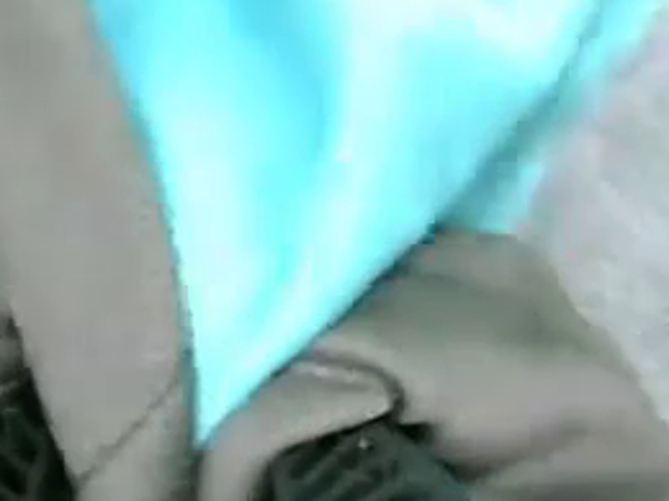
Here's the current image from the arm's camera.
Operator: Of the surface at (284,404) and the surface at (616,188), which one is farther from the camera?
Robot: My answer is the surface at (616,188).
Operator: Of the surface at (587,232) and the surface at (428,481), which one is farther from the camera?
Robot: My answer is the surface at (587,232).
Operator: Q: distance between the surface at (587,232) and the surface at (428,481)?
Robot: That's roughly 147 mm.
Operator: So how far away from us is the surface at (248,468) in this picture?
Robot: Close to 125 mm.
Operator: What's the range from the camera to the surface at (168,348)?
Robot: 126 mm from the camera.
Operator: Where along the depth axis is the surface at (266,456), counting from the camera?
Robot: About 125 mm from the camera.
